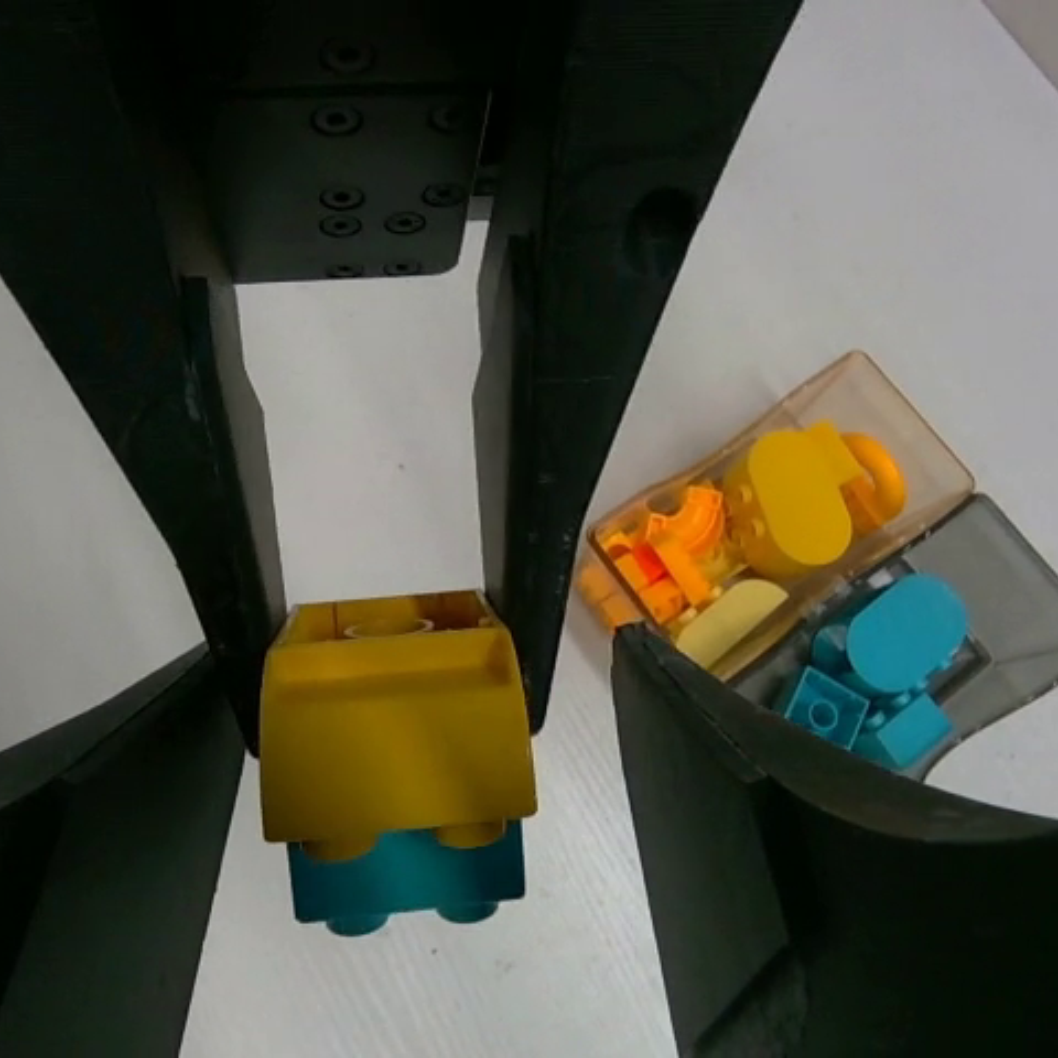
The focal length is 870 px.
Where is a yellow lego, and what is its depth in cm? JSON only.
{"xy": [393, 695], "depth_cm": 10.4}
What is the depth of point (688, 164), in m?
0.088
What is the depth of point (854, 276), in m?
0.479
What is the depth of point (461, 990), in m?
0.353
